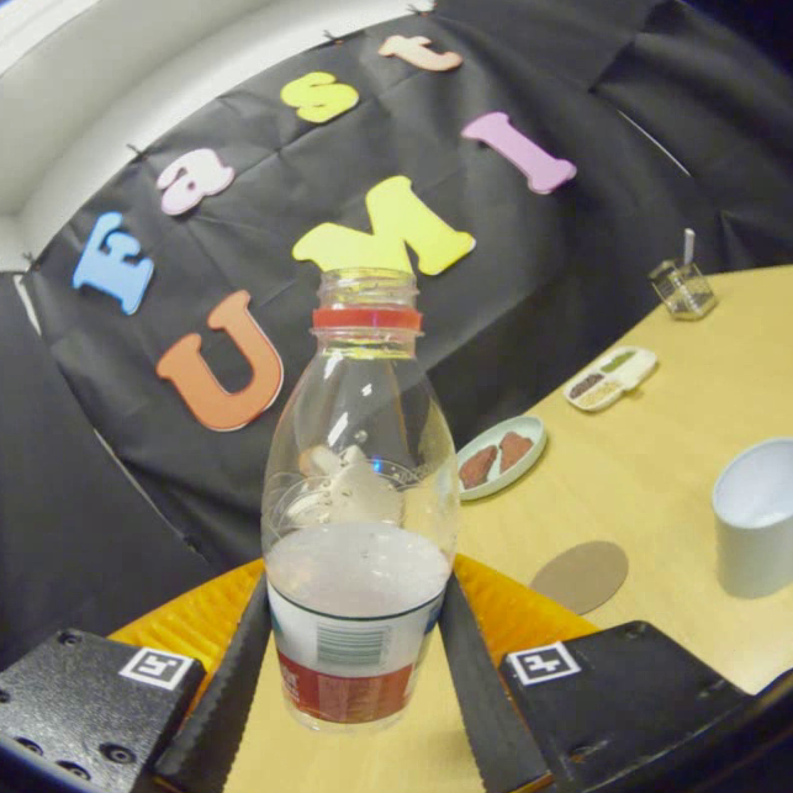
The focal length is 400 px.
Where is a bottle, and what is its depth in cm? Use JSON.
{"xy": [358, 481], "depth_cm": 10.0}
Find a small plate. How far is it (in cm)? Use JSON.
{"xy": [528, 426], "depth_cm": 63.3}
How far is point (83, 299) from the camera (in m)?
1.037
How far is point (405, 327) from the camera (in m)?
0.107
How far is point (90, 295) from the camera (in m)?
1.029
